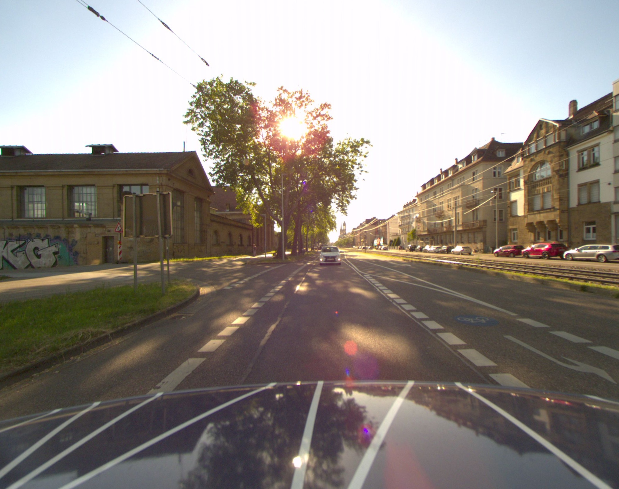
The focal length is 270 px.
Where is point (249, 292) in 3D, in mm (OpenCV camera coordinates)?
(-2110, 1703, 9612)

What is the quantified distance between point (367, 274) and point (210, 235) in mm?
24788

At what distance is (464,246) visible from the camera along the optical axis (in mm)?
41880

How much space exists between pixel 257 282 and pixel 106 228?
15134 mm

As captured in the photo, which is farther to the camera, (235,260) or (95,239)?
(235,260)

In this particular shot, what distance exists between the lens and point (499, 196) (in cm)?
4328

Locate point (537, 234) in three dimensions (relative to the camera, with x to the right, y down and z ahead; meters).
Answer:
(28.70, -1.29, 32.29)

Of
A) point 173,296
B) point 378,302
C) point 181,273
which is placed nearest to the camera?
point 378,302

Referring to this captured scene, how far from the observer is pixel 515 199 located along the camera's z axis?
3607 centimetres

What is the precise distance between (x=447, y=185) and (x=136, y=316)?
62856 mm

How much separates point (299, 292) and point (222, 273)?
7189 mm

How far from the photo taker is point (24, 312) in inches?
244

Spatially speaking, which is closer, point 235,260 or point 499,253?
point 235,260

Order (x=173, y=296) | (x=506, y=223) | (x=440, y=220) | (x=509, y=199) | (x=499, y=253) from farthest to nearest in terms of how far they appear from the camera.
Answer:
(x=440, y=220), (x=506, y=223), (x=509, y=199), (x=499, y=253), (x=173, y=296)

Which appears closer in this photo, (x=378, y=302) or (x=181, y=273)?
(x=378, y=302)

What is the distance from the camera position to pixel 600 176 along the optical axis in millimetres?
24489

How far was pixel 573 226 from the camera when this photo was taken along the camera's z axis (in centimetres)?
2727

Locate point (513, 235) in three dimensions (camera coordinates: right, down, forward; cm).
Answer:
(2912, -121, 3679)

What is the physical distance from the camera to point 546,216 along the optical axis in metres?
29.6

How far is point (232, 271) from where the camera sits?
16215 millimetres

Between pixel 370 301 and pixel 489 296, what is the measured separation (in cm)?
344

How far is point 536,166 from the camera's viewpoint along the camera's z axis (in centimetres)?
3124

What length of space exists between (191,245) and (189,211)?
3.49m
